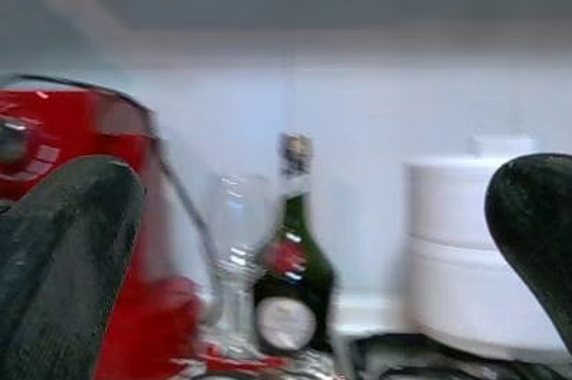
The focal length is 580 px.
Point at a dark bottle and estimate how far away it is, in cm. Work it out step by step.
Location: (293, 291)
Opposite edges: (293, 136), (293, 353)
Apparent size = 353 − 136 = 217 px
Physical size ≈ 22.7 cm
Distance = focal length × physical size / apparent size = 580 × 22.7 / 217 = 60.7 cm
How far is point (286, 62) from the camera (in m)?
0.765
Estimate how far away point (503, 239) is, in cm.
9.9
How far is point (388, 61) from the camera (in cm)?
76.4
